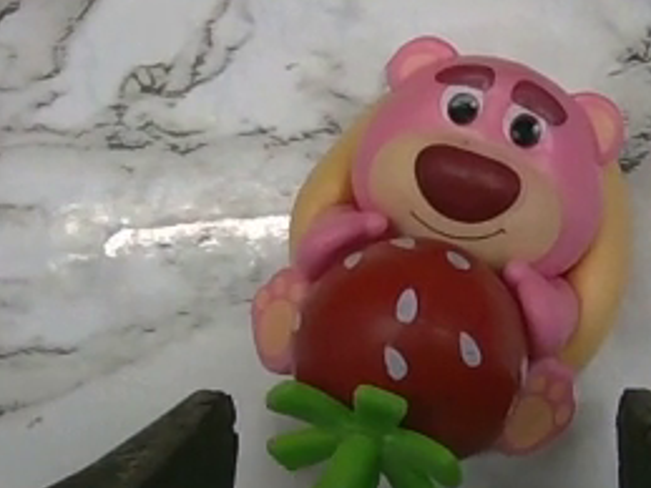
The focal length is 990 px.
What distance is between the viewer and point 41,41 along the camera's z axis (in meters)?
0.187

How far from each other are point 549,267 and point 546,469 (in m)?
0.045

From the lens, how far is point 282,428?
17.3 centimetres

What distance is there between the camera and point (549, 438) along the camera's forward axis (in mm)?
139

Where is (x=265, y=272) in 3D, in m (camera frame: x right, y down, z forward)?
(-0.010, 0.005, 0.175)

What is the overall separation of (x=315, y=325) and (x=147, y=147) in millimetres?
71

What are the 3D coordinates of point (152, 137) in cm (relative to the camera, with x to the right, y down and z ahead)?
(-3.0, -1.9, 18.1)

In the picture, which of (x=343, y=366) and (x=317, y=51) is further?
(x=317, y=51)

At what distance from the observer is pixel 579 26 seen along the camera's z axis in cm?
16.7

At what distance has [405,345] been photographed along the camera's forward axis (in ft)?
0.378

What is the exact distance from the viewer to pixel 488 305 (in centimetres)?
11.9

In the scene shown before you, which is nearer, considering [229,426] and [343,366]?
[343,366]

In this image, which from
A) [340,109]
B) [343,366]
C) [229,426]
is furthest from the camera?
[340,109]

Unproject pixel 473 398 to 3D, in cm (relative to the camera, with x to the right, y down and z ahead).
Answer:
(1.8, 1.9, 11.7)

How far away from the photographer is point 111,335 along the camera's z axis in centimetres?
18.0

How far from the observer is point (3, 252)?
18.6 cm

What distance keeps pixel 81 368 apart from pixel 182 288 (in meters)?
0.023

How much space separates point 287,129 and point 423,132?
1.80 inches

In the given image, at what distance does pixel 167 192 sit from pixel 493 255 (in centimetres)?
7.0

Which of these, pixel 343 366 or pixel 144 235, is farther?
pixel 144 235

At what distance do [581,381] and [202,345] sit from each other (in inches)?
2.61

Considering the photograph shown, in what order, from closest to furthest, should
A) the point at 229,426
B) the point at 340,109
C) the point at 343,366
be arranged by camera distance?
the point at 343,366
the point at 229,426
the point at 340,109

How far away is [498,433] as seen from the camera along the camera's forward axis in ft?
0.403
